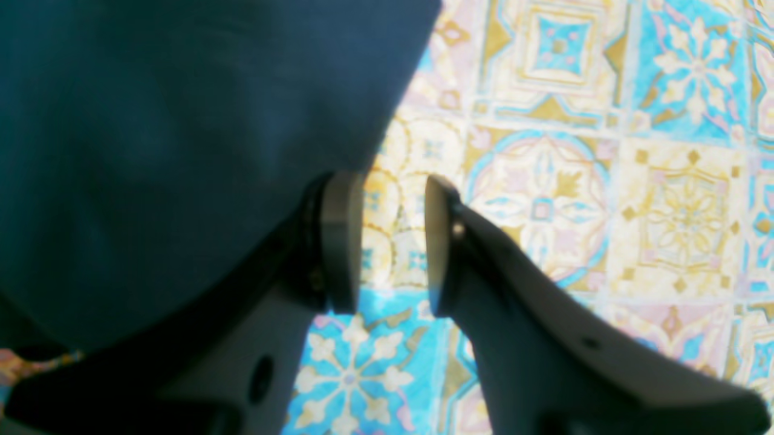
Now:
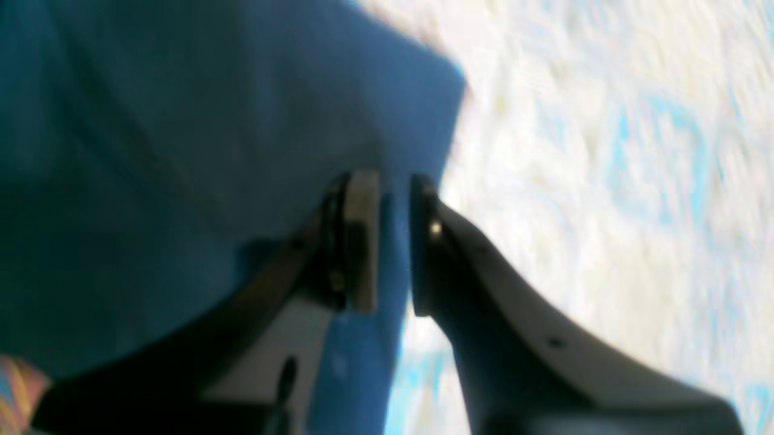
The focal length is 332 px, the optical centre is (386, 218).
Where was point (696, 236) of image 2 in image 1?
[764, 150]
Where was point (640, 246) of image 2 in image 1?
[695, 171]
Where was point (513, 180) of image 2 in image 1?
[525, 116]
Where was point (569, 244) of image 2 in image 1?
[605, 182]
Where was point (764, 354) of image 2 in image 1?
out of view
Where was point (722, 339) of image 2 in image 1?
out of view
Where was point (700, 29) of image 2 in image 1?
out of view
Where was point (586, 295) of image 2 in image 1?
[634, 237]
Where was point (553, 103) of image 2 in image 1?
[561, 17]
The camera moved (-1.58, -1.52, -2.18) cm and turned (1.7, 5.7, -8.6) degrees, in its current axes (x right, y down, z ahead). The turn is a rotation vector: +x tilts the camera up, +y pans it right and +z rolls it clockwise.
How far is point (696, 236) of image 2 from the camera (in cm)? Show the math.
In image 1: (764, 150)
Lens distortion: too large to triangulate
Depth ≈ 24.3 cm
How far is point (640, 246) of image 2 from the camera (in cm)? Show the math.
In image 1: (695, 171)
Lens distortion: small
Corrected for the turn = (695, 171) rotated by (-1.7, -5.7, 8.6) degrees = (640, 225)
Shift in y = 225 - 246 = -21 px
Pixels from centre = 225 - 218 = 7 px
Depth = (focal length × move down - pixels from centre × move ahead) / shift = (332 × (-1.52) - 7 × (-2.18)) / (-21) = (-504.64 - (-15.26)) / (-21) = -489.38 / (-21) = 23.3 cm
